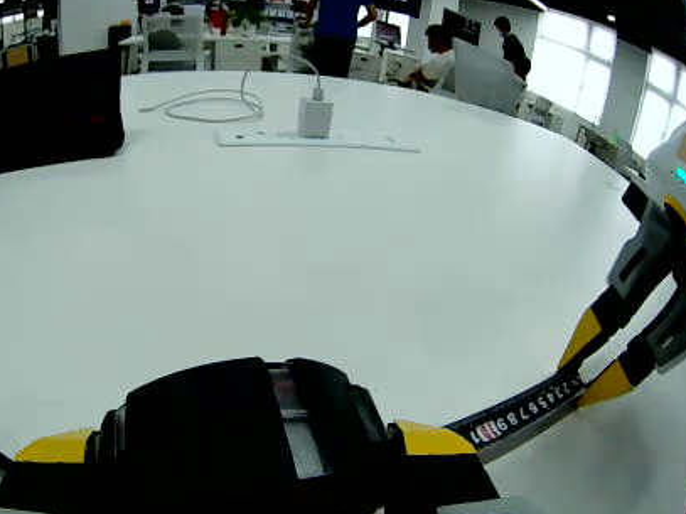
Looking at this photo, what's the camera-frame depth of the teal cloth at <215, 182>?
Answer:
No teal cloth in view, so I can't say.
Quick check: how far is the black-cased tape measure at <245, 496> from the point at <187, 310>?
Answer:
15.4 cm
